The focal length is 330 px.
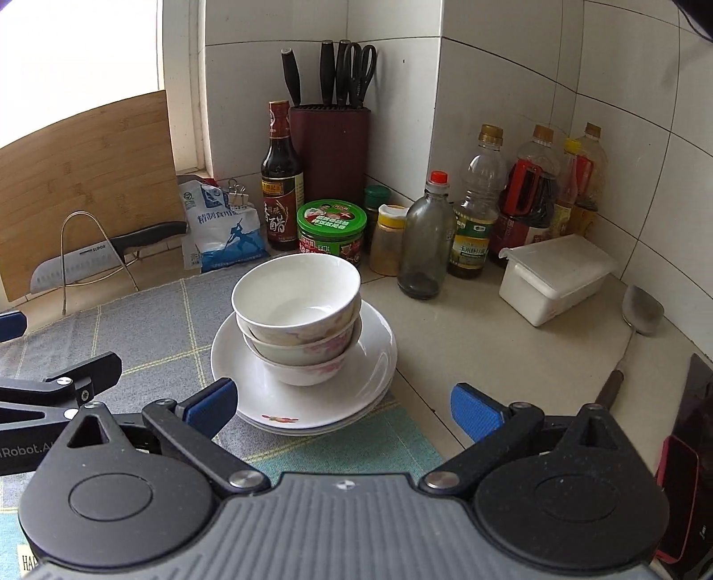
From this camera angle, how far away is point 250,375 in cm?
32.4

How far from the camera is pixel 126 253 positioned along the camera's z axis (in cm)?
43.1

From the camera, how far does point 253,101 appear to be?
469 millimetres

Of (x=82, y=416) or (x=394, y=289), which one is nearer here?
(x=82, y=416)

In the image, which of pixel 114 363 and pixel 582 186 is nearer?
pixel 114 363

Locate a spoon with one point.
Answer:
(642,310)

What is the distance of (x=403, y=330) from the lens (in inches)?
16.02

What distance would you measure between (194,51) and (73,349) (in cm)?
54.2

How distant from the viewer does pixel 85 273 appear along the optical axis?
40.0cm

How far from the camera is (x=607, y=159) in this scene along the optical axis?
0.455m

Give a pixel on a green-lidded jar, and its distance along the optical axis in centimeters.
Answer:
[332, 232], 44.1 centimeters

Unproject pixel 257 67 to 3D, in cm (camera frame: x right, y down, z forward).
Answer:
(-14.5, -39.6, 43.4)

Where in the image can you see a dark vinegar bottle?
(282, 179)

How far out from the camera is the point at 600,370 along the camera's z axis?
35.3 cm

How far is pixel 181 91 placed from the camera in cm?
46.4

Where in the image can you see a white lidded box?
(557, 277)

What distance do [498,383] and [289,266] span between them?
0.263 metres

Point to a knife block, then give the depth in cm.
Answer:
[330, 143], 47.3 cm

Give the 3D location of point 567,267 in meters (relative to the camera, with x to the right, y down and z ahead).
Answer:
(0.325, -0.056, 0.406)

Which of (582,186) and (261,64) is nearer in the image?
(261,64)

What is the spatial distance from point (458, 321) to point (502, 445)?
0.373 m

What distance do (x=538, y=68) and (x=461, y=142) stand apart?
0.251 m
